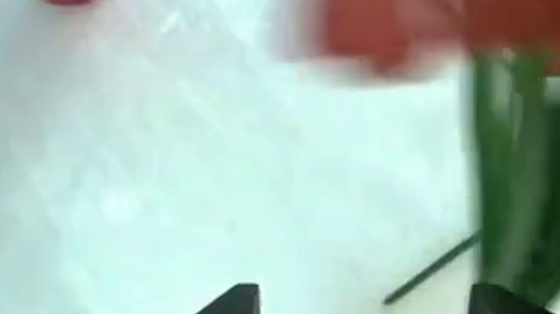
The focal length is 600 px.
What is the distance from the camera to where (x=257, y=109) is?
371mm

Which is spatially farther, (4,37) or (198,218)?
(4,37)

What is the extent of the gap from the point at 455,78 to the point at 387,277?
13.1 centimetres

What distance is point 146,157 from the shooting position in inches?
14.50

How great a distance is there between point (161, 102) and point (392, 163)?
148 mm

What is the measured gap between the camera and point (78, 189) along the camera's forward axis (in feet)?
1.203

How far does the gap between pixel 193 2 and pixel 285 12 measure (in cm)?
6.2

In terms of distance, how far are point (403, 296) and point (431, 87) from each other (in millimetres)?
129

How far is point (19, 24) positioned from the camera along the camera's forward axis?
41.7 centimetres

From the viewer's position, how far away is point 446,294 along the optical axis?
31.5cm

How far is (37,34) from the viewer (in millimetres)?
412

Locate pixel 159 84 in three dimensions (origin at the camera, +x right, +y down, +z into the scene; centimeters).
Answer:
(-7.4, -4.5, 38.6)

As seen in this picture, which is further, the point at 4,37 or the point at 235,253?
the point at 4,37

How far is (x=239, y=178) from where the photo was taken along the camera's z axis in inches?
14.01

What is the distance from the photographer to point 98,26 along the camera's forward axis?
409mm

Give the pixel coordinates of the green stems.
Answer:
(520, 237)

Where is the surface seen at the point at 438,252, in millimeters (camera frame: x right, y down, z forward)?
(89, 53, 324)
